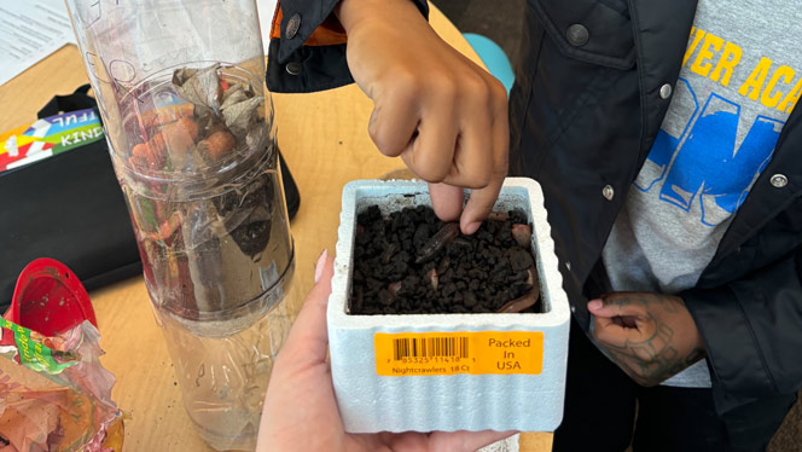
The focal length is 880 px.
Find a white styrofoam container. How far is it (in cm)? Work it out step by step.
Location: (458, 388)
Edges: (335, 272), (562, 407)
Apparent size = √((562 − 335)² + (407 − 272)²) = 264 px
Actual size ≈ 12.0 cm
Distance from the camera = focal length × actual size ÷ apparent size = 880 × 12.0 ÷ 264 = 40.0 cm
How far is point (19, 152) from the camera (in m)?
0.591
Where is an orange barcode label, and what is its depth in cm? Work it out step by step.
Location: (458, 353)
Edges: (376, 354), (542, 352)
Apparent size = √((542 − 376)² + (354 − 352)²) = 166 px
Actual size ≈ 7.3 cm
Distance from the camera = focal length × actual size ÷ apparent size = 880 × 7.3 ÷ 166 = 38.7 cm
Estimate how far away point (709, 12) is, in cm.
54.8
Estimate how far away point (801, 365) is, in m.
0.594
